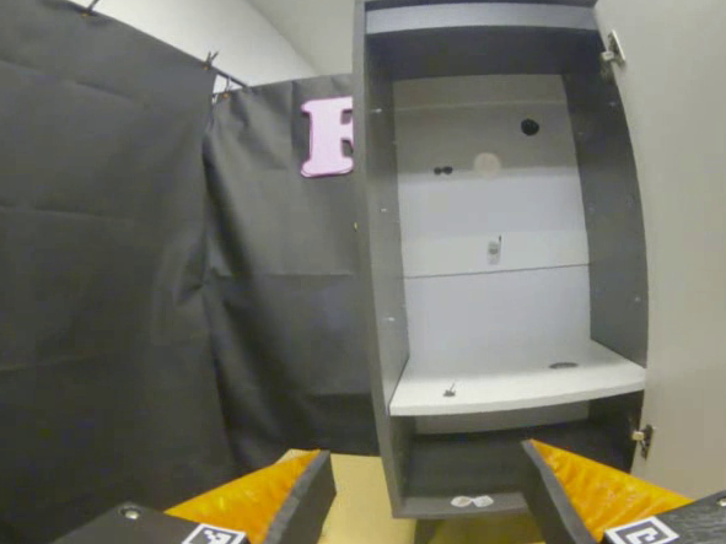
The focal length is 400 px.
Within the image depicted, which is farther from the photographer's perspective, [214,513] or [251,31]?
[251,31]

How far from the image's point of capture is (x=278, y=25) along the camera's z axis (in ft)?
7.668

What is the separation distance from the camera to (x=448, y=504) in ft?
1.636

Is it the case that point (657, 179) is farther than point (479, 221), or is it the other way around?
point (479, 221)

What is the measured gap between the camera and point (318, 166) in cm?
123.6

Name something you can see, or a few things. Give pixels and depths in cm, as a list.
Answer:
- cabinet (503, 254): 71.0 cm

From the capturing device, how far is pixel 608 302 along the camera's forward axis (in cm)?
58.3

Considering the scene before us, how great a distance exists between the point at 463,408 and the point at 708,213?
38.2 centimetres

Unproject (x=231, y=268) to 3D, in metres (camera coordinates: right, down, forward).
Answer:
(-0.404, -0.008, 1.157)

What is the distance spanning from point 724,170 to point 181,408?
1.265m

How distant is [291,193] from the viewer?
48.01 inches

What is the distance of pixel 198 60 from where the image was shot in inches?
47.42

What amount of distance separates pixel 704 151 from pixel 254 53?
2.515 meters

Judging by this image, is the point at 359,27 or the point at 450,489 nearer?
the point at 359,27

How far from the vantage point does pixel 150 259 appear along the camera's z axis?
3.278 ft

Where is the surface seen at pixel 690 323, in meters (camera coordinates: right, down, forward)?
(0.346, 0.072, 0.311)

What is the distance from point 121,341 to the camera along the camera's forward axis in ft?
2.880

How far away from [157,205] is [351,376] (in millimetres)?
800
